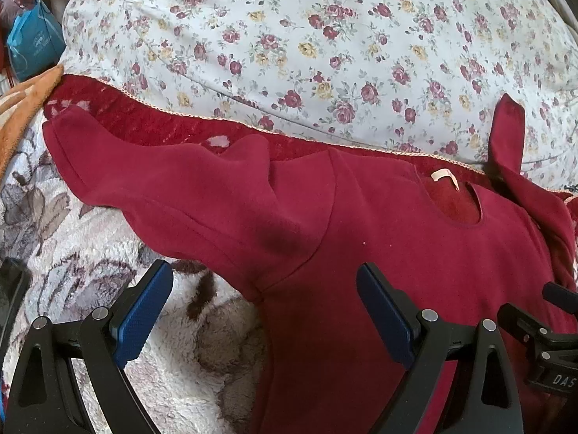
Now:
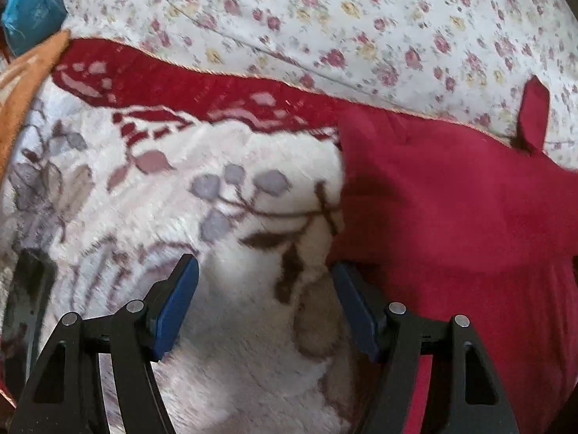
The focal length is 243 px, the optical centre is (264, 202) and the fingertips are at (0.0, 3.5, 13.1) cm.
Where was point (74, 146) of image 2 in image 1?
[56, 175]
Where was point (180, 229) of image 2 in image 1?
[121, 251]
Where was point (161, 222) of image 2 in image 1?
[109, 244]
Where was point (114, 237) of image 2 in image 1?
[77, 254]
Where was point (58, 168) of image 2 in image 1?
[42, 192]
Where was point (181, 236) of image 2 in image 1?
[122, 257]
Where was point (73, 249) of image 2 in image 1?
[45, 262]
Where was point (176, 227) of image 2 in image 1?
[119, 249]
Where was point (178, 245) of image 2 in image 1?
[118, 264]
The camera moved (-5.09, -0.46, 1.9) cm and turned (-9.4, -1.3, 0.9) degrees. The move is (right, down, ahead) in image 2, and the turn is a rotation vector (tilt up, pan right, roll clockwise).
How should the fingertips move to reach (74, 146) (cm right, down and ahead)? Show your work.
In image 1: (56, 175)
Lens distortion: too large to triangulate
Depth ≈ 21.4 cm
Right of the camera ≈ -22.4 cm
Down from the camera ≈ -6.5 cm
From the fingertips = (right, down, depth) - fingertips = (-22.4, -6.5, 21.4) - (0.0, 3.5, 13.1) = (-22.4, -10.0, 8.3) cm
Would the fingertips close on that exact spot? no
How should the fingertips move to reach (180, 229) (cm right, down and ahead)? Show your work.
In image 1: (121, 251)
Lens distortion: too large to triangulate
Depth ≈ 14.8 cm
Right of the camera ≈ -5.4 cm
Down from the camera ≈ 1.7 cm
From the fingertips = (right, down, depth) - fingertips = (-5.4, 1.7, 14.8) - (0.0, 3.5, 13.1) = (-5.4, -1.8, 1.7) cm
Would the fingertips close on that exact spot? no
